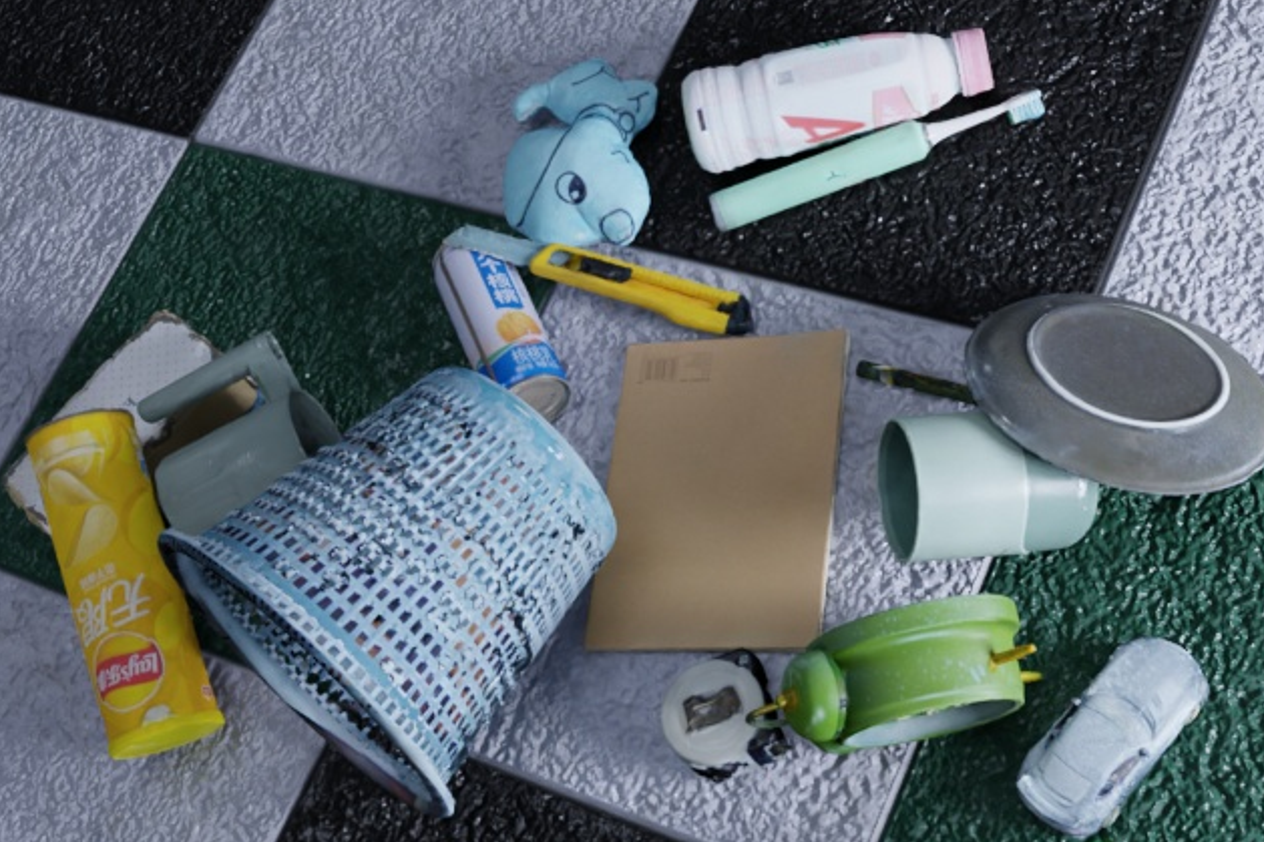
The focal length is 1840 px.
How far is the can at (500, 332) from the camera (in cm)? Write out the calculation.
Edge pixels: (469, 248), (550, 421)
True span: about 12.5 cm
Span in pixels = sqrt((550 - 469)^2 + (421 - 248)^2) = 191 px
Distance = focal length * true span / span in pixels = 1840 * 12.5 / 191 = 120.4 cm
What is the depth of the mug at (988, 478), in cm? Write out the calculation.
Edge pixels: (879, 502), (1099, 487)
True span: about 12.4 cm
Span in pixels = sqrt((1099 - 879)^2 + (502 - 487)^2) = 221 px
Distance = focal length * true span / span in pixels = 1840 * 12.4 / 221 = 103.2 cm
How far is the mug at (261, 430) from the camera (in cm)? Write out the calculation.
Edge pixels: (161, 512), (322, 407)
True span: about 12.5 cm
Span in pixels = sqrt((322 - 161)^2 + (512 - 407)^2) = 192 px
Distance = focal length * true span / span in pixels = 1840 * 12.5 / 192 = 119.8 cm
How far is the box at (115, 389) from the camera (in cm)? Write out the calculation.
Edge pixels: (27, 521), (213, 346)
True span: about 17.4 cm
Span in pixels = sqrt((213 - 27)^2 + (521 - 346)^2) = 255 px
Distance = focal length * true span / span in pixels = 1840 * 17.4 / 255 = 125.6 cm
